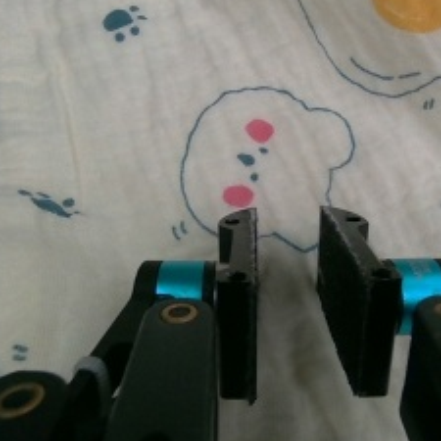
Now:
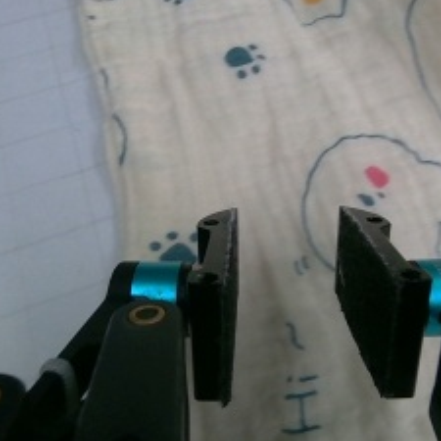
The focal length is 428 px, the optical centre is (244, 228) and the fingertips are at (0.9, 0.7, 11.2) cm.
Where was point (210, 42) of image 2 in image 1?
[89, 7]
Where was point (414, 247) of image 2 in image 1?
[301, 199]
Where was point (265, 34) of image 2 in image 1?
out of view
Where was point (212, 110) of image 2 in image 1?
[89, 78]
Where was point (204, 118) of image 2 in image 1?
[81, 87]
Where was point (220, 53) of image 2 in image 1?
[99, 18]
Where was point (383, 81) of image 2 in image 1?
[268, 28]
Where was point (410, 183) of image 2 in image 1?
[297, 133]
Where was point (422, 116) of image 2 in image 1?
[310, 62]
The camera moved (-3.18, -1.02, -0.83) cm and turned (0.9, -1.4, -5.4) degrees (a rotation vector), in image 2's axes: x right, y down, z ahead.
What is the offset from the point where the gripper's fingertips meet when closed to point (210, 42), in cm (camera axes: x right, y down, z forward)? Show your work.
In image 1: (89, 7)
Lens distortion: small
With the camera's turn undone = (89, 7) rotated by (-0.9, 1.4, 5.4) degrees = (123, 4)
Disparity in x = 123 - 210 = -87 px
Pixels from centre = 123 - 244 = -121 px
Depth = (focal length * move right - pixels from centre * move ahead) / disparity = (428 * (-3.18) - (-121) * (-0.83)) / (-87) = (-1361.04 - 100.43) / (-87) = -1461.47 / (-87) = 16.8 cm
Right of the camera = (x - centre x) * depth / focal length = (210 - 244) * 16.8 / 428 = -1.3 cm
Down from the camera = (y - centre y) * depth / focal length = (42 - 228) * 16.8 / 428 = -7.3 cm
Offset = (right, down, depth) - fingertips = (-1.3, -7.3, 16.8) - (0.9, 0.7, 11.2) = (-2.2, -8.0, 5.6) cm
Between the fingers? no
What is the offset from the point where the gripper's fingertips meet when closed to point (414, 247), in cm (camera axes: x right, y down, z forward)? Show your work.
In image 1: (301, 199)
Lens distortion: small
With the camera's turn undone = (301, 199) rotated by (-0.9, 1.4, 5.4) degrees = (314, 212)
Disparity in x = 314 - 414 = -100 px
Pixels from centre = 314 - 244 = 70 px
Depth = (focal length * move right - pixels from centre * move ahead) / disparity = (428 * (-3.18) - 70 * (-0.83)) / (-100) = (-1361.04 - (-58.1)) / (-100) = -1302.94 / (-100) = 13.0 cm
Right of the camera = (x - centre x) * depth / focal length = (414 - 244) * 13.0 / 428 = 5.2 cm
Down from the camera = (y - centre y) * depth / focal length = (247 - 228) * 13.0 / 428 = 0.6 cm
Offset = (right, down, depth) - fingertips = (5.2, 0.6, 13.0) - (0.9, 0.7, 11.2) = (4.3, -0.1, 1.8) cm
Between the fingers? no
